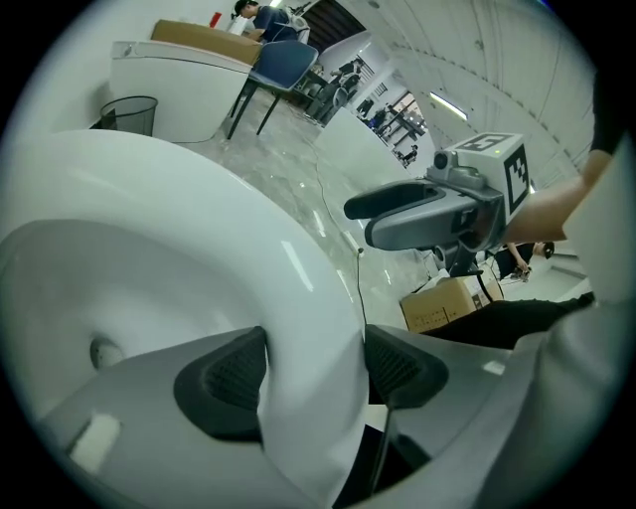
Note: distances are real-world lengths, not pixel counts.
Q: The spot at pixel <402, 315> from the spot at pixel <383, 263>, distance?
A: 0.419 meters
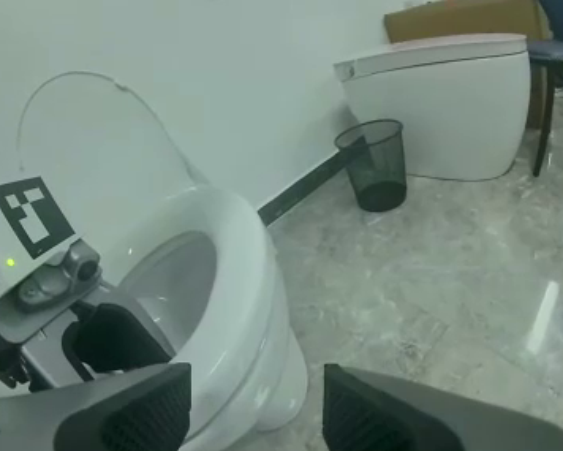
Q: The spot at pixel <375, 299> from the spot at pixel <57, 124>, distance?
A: 0.868 meters
